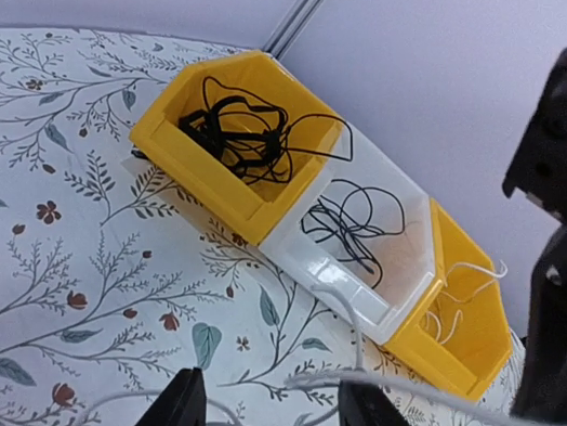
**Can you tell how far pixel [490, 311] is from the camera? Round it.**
Pixel [490, 311] sits about 33 centimetres away.

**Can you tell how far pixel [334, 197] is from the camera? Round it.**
Pixel [334, 197] sits about 40 centimetres away.

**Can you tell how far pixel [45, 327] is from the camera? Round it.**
Pixel [45, 327] sits about 15 centimetres away.

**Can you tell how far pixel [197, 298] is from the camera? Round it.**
Pixel [197, 298] sits about 23 centimetres away.

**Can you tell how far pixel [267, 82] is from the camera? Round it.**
Pixel [267, 82] sits about 35 centimetres away.

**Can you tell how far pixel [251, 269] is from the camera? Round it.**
Pixel [251, 269] sits about 27 centimetres away.

